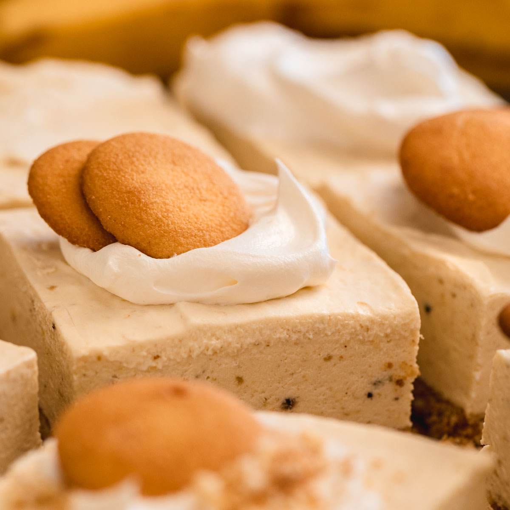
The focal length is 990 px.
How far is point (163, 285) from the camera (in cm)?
22.9
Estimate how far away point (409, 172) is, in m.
0.27
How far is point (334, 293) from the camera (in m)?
0.24
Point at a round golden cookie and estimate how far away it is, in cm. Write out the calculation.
Position in the image: (152, 434)
Edges: (59, 445), (258, 422)
Apparent size = √((258 − 59)² + (445 − 422)²) = 200 px
Physical size ≈ 3.7 cm
Distance from the camera = focal length × physical size ÷ apparent size = 990 × 3.7 ÷ 200 = 18.3 cm
